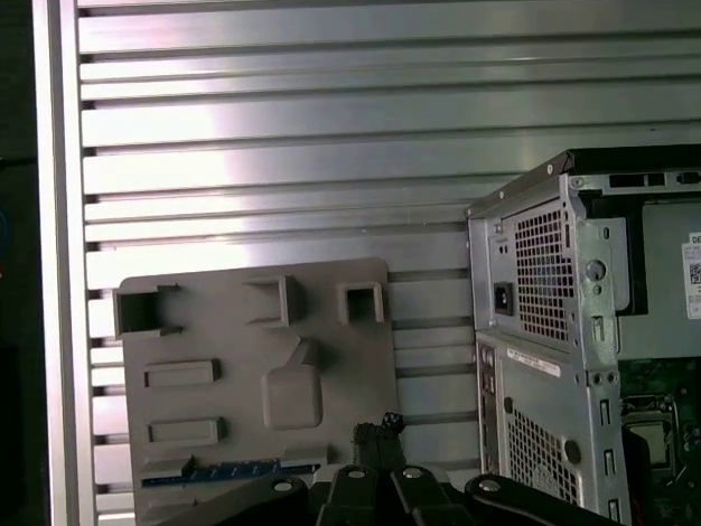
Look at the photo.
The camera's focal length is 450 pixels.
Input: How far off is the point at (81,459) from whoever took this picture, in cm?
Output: It's 35.4 centimeters away.
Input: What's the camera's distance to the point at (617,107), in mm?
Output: 381 millimeters.
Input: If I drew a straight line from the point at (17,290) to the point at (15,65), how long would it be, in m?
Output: ~0.606 meters
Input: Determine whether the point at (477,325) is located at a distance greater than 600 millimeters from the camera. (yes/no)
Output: no
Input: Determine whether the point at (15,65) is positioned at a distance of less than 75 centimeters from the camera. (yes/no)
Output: no
